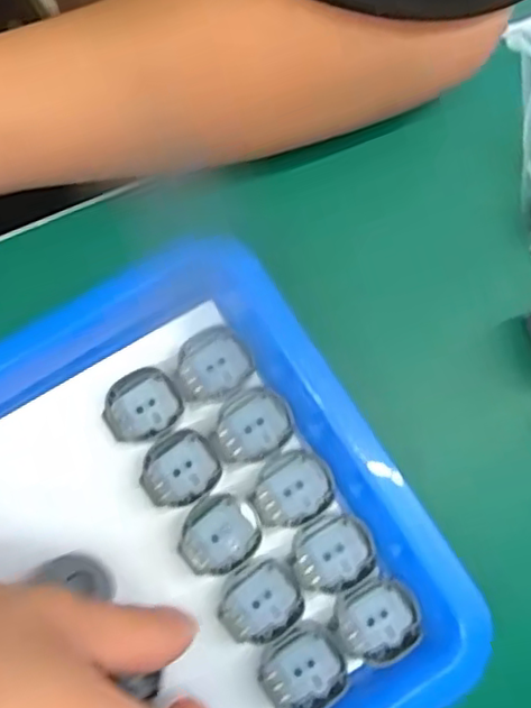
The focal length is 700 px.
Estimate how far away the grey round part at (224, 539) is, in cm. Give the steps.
Opposite edges: (180, 535), (261, 535)
Physical size ≈ 2.8 cm
Size in the image = 261 - 180 = 81 px
Depth = focal length · physical size / size in the image = 700 · 2.8 / 81 = 24.2 cm
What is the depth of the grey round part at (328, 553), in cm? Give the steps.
Opposite edges: (291, 553), (376, 553)
Physical size ≈ 2.9 cm
Size in the image = 376 - 291 = 85 px
Depth = focal length · physical size / size in the image = 700 · 2.9 / 85 = 23.9 cm
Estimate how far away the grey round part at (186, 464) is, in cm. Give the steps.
Opposite edges: (144, 491), (211, 449)
Physical size ≈ 2.8 cm
Size in the image = √((211 - 144)² + (491 - 449)²) = 79 px
Depth = focal length · physical size / size in the image = 700 · 2.8 / 79 = 24.8 cm
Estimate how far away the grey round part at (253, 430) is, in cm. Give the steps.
Opposite edges: (215, 427), (293, 427)
Physical size ≈ 2.8 cm
Size in the image = 293 - 215 = 78 px
Depth = focal length · physical size / size in the image = 700 · 2.8 / 78 = 25.1 cm
